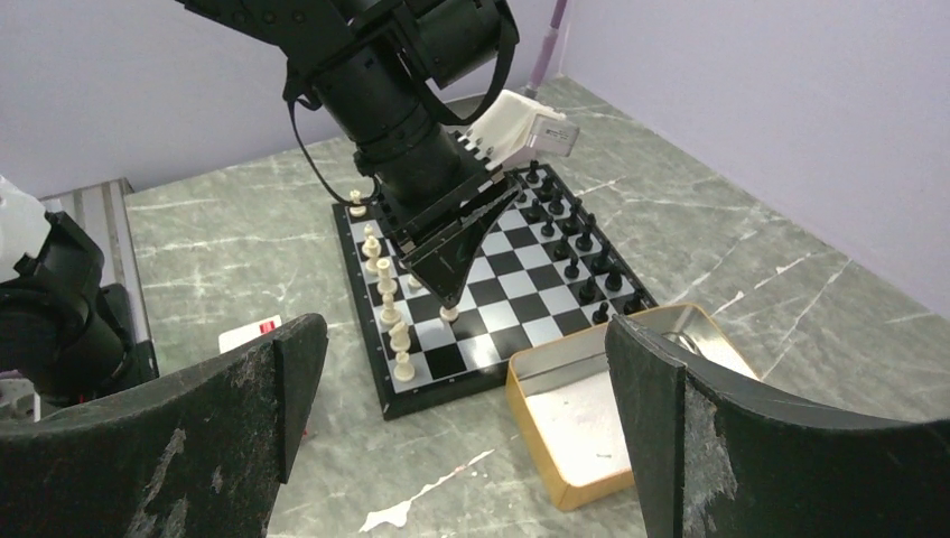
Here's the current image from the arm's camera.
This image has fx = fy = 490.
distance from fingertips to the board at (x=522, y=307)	33cm.
